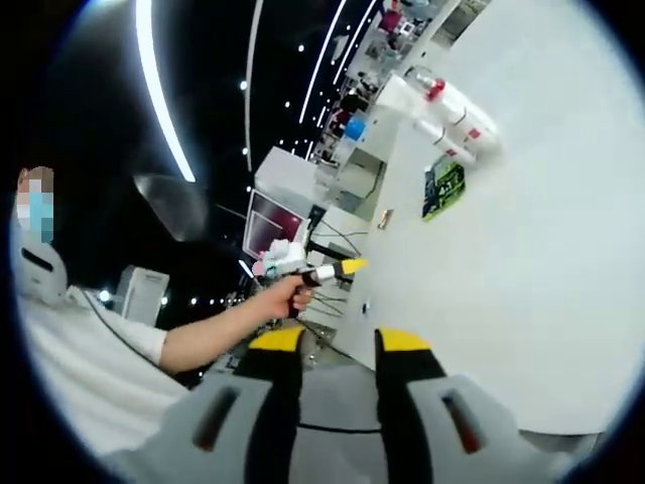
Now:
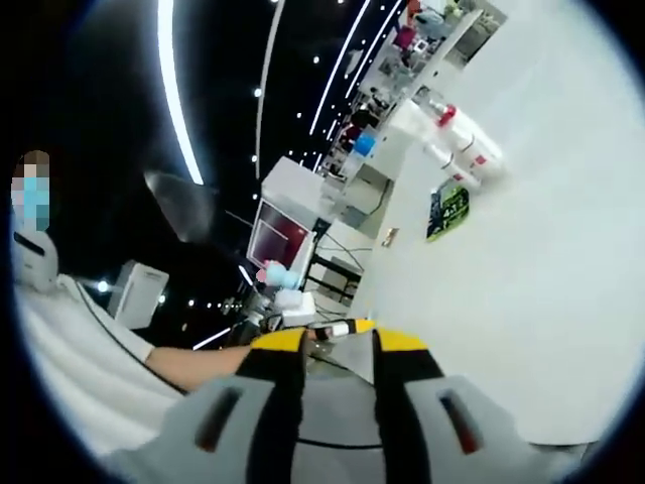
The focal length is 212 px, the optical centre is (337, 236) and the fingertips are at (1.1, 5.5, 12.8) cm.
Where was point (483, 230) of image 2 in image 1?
[479, 208]
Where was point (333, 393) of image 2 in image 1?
[335, 382]
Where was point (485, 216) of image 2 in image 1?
[481, 192]
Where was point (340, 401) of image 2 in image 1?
[342, 389]
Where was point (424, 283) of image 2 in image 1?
[422, 264]
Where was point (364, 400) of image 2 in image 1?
[366, 388]
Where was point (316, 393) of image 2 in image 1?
[319, 384]
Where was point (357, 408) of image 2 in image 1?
[360, 397]
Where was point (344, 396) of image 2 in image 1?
[346, 385]
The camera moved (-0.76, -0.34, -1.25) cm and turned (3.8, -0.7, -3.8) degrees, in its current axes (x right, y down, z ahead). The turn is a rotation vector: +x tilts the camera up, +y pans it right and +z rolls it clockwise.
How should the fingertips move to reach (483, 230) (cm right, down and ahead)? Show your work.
Same point in image 1: (479, 208)
Lens distortion: too large to triangulate
Estimated depth ≈ 25.1 cm
Right of the camera ≈ 20.9 cm
Down from the camera ≈ -0.8 cm
From the fingertips = (right, down, depth) - fingertips = (20.9, -0.8, 25.1) - (1.1, 5.5, 12.8) = (19.8, -6.3, 12.3) cm
Between the fingers? no
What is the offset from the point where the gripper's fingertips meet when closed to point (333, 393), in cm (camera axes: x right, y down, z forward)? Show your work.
Same point in image 1: (335, 382)
Lens distortion: too large to triangulate
Estimated depth ≈ 28.8 cm
Right of the camera ≈ -0.7 cm
Down from the camera ≈ 27.0 cm
From the fingertips = (right, down, depth) - fingertips = (-0.7, 27.0, 28.8) - (1.1, 5.5, 12.8) = (-1.8, 21.5, 16.0) cm
Between the fingers? no
